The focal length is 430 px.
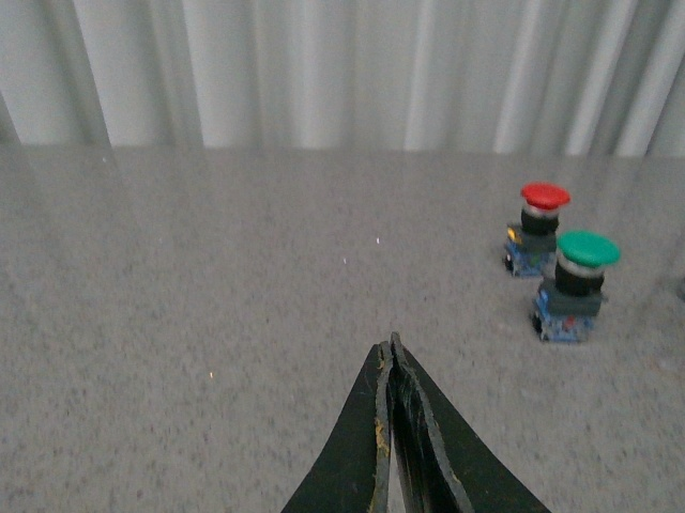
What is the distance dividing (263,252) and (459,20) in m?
0.435

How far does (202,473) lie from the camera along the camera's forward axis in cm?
21.7

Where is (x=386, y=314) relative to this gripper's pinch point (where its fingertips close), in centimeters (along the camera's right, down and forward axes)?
(2.6, 1.9, 22.7)

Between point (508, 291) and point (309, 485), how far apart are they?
1.079 feet

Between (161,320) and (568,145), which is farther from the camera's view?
(568,145)

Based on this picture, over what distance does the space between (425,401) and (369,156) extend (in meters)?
0.612

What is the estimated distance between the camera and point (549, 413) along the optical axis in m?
0.252

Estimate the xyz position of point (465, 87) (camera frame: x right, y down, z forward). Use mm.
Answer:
(183, -261, 631)

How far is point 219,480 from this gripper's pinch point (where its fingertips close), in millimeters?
159

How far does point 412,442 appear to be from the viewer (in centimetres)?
7.6

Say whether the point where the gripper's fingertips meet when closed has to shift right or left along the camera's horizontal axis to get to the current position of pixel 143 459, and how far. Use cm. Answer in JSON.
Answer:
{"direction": "left", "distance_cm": 11.3}

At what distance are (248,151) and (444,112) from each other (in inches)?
12.12

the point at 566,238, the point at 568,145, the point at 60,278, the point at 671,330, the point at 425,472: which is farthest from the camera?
the point at 568,145

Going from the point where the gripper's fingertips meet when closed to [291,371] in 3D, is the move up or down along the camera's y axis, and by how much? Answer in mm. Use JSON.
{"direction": "down", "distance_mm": 49}

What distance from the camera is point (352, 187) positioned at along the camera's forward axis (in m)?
0.545

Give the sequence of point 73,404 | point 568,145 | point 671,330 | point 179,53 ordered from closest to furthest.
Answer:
1. point 73,404
2. point 671,330
3. point 179,53
4. point 568,145

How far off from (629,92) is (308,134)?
48.2 cm

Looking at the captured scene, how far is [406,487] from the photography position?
0.083 meters

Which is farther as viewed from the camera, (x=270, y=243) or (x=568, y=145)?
(x=568, y=145)

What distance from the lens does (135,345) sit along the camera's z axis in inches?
11.63

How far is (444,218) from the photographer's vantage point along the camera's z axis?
47.1 cm

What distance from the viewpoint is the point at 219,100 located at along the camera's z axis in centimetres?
64.1

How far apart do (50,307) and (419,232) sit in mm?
334

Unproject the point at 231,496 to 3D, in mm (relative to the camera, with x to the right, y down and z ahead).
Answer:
(-54, 114, 207)

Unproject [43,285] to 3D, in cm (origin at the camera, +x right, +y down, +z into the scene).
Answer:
(-25.1, 1.9, 35.6)

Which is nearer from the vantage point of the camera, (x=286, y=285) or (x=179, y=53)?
(x=286, y=285)

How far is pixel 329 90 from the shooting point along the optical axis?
62.9 centimetres
